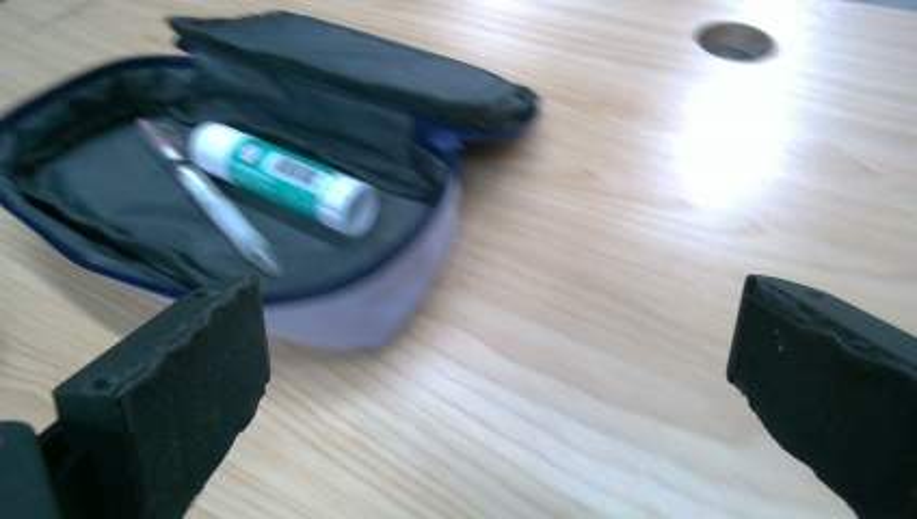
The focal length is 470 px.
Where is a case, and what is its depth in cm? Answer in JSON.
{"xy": [357, 65], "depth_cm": 24.0}
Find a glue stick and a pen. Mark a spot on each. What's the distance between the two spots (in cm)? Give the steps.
Glue stick: pixel (284, 180), depth ≈ 21.3 cm
Pen: pixel (210, 200), depth ≈ 22.7 cm
Gap in the image plane ≈ 4.2 cm
Depth gap = 22.7 - 21.3 = 1.4 cm
Total distance = sqrt(gap in the image plane^2 + depth gap^2) = sqrt(4.2^2 + 1.4^2) = 4.4 cm
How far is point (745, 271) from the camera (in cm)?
20.7
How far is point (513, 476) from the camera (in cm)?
16.3
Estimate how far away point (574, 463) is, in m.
0.165
